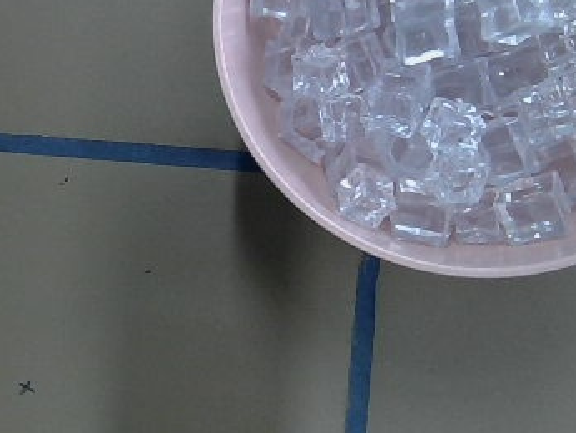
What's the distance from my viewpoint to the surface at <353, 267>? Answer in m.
0.386 m.

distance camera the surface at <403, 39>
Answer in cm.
32.7 cm.

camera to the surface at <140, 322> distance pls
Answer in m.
0.390 m.

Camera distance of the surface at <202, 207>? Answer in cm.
39.3 cm.

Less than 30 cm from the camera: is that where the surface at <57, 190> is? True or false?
False.

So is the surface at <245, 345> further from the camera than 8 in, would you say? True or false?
True.

